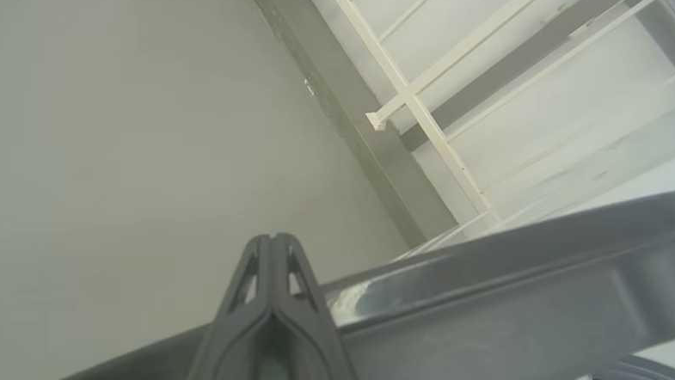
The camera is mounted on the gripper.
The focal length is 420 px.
> How far is pixel 162,293 beyond pixel 58,281 as seen from the camera? Give it in cm.
approx. 10.2 cm
> If I'm looking through this camera, how far away is pixel 122,278? Give it in cm.
approx. 63.6 cm
> distance from pixel 417,1 to pixel 162,293? Give it in cm.
approx. 95.1 cm
> Tell me how far into the scene pixel 0,307 sits, measured from the camera. Give it in cm.
approx. 50.5 cm
> How much more depth does pixel 417,1 have than pixel 91,342? Give it in cm.
approx. 57.0 cm
> the depth at pixel 158,169? Give it in cm.
approx. 77.7 cm
